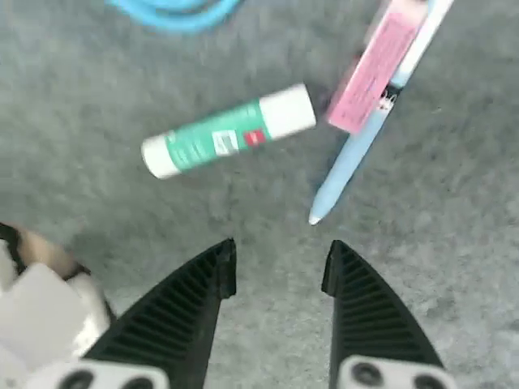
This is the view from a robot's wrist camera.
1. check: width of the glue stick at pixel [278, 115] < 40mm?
yes
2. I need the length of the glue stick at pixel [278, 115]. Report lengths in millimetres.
~82mm
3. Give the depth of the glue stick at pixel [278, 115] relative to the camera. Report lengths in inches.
~6.5in
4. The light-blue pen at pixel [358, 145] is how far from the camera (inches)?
~7.1in
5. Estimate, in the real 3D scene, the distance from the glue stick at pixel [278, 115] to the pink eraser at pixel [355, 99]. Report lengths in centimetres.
~3.6cm
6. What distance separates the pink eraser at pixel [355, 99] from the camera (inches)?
~6.5in
